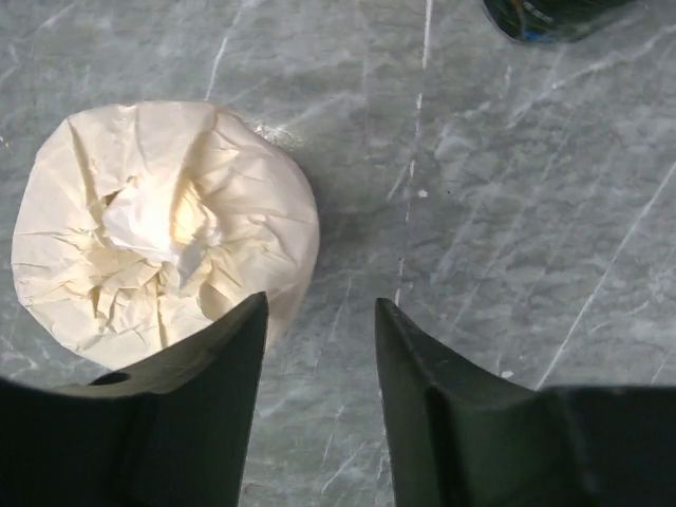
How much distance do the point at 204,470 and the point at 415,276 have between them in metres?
0.211

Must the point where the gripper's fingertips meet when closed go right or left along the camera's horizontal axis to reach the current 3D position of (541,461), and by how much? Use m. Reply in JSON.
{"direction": "right", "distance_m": 0.024}

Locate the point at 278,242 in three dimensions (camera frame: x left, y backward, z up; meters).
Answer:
(0.021, -0.150, 0.005)

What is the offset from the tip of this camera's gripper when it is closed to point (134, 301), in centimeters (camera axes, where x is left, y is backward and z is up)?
(7.0, -0.5, 0.1)

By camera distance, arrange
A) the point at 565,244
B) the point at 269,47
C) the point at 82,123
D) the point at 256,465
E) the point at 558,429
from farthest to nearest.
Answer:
the point at 256,465 → the point at 565,244 → the point at 269,47 → the point at 82,123 → the point at 558,429

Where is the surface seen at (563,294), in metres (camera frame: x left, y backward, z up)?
(-0.156, -0.283, -0.026)

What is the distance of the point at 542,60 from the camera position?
0.254 m

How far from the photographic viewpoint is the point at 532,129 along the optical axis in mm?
262

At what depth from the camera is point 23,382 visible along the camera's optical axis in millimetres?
282

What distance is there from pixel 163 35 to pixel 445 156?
7.34 inches

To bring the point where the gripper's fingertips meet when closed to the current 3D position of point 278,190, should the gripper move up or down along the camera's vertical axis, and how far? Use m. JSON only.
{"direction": "up", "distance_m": 0.041}

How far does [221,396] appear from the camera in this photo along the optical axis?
94 millimetres

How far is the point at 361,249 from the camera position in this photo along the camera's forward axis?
272 mm

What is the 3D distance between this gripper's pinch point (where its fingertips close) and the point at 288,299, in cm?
1.5

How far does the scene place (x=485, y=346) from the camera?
288 mm

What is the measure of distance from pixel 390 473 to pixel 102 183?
10.86 inches

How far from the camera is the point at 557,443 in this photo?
0.034m

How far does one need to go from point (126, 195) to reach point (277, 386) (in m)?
0.190

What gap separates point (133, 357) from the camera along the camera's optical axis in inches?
6.32

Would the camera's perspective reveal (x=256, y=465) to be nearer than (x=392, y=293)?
No

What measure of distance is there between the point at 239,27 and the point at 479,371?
0.243 m

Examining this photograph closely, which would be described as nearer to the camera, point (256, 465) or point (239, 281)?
point (239, 281)

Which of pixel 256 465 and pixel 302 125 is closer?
pixel 302 125

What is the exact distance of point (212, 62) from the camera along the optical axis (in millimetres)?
248

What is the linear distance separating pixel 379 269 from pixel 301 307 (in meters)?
0.058

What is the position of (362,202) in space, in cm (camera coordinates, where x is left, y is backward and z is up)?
(-1.7, -26.7, 3.5)

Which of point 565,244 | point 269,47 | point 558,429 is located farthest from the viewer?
point 565,244
